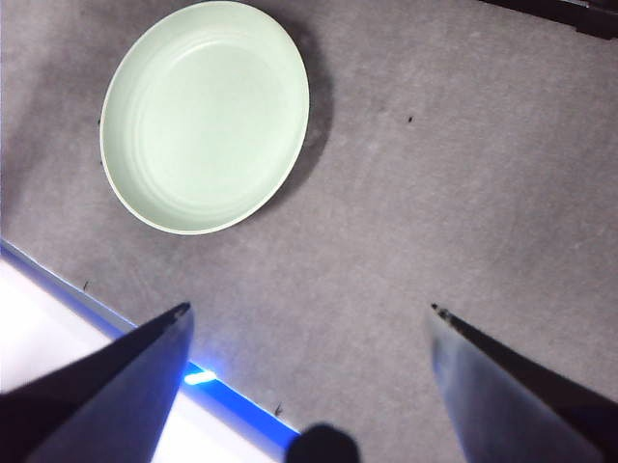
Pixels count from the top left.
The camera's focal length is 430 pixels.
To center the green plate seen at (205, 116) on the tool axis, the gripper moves 100 millimetres left and 26 millimetres up.
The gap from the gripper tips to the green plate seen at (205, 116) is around 313 millimetres.
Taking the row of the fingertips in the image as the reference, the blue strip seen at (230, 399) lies below it.
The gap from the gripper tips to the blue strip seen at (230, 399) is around 268 millimetres.
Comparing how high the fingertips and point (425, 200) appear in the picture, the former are lower.
